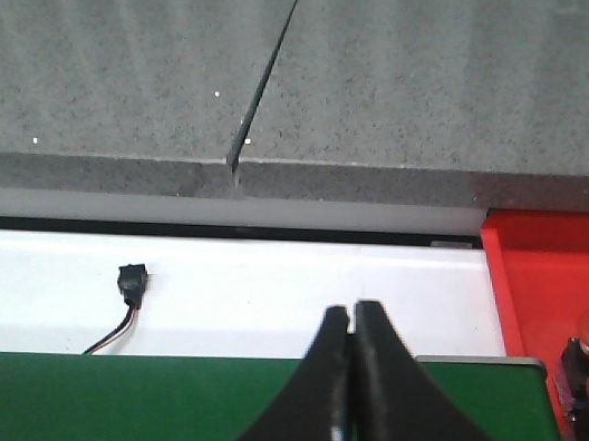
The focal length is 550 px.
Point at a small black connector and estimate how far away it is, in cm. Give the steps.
Position in the image: (134, 275)
Endpoints: (128, 305), (134, 266)
Apparent size = √((134 − 128)² + (305 − 266)²) = 39 px
Real size ≈ 3.4 cm
Depth = focal length × real size ÷ apparent size = 550 × 3.4 ÷ 39 = 47.9 cm
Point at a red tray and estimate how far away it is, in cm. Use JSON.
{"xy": [558, 264], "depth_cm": 48.4}
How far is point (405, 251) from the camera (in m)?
0.499
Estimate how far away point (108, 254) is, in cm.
49.1
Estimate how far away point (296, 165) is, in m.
0.444
